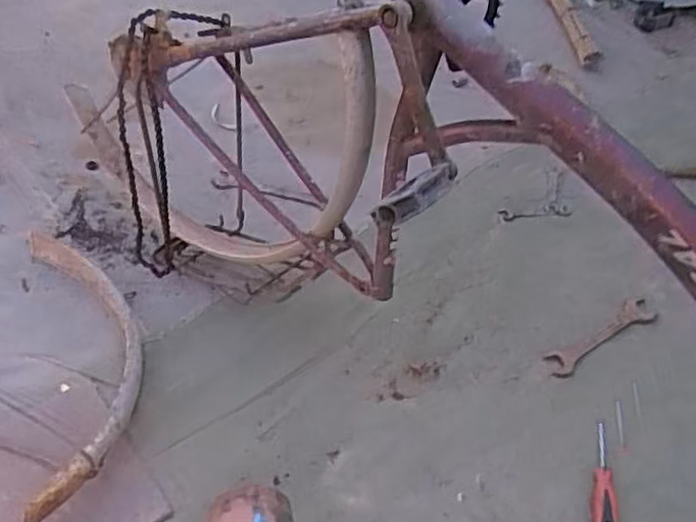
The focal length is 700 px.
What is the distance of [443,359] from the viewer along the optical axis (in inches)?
44.07

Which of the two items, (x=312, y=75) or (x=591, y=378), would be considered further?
(x=312, y=75)

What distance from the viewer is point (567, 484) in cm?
96.3

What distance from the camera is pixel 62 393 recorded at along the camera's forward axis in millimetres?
1048

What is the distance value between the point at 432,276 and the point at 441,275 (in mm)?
17

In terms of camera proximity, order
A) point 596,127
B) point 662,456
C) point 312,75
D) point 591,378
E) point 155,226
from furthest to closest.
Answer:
point 312,75 > point 155,226 > point 591,378 > point 662,456 > point 596,127

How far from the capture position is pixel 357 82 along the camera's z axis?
0.815m

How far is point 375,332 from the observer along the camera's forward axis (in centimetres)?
114.5

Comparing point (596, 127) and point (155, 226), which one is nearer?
point (596, 127)

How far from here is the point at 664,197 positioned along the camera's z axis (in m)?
0.647

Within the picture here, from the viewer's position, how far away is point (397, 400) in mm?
1074

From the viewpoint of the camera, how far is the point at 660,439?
3.323 feet

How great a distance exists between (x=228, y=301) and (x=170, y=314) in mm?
105

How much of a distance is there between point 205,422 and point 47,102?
0.888m

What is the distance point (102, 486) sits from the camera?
94.2 centimetres

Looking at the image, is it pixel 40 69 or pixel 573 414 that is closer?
pixel 573 414

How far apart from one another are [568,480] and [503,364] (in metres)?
0.209

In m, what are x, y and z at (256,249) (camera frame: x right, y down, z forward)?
(-0.149, -0.019, 1.136)

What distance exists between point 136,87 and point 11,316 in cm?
43.9

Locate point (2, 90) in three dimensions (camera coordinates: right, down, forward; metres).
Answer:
(-0.783, -0.387, 1.577)

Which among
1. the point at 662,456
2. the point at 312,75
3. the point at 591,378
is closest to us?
the point at 662,456

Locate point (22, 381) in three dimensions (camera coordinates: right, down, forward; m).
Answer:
(-0.490, 0.182, 1.050)

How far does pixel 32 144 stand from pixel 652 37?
147.8cm
